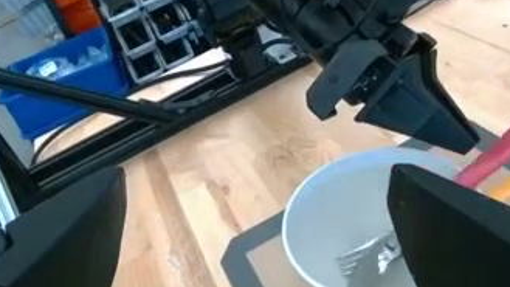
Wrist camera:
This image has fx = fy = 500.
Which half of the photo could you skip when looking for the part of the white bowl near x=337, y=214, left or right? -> left
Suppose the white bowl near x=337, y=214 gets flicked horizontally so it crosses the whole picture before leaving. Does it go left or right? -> left
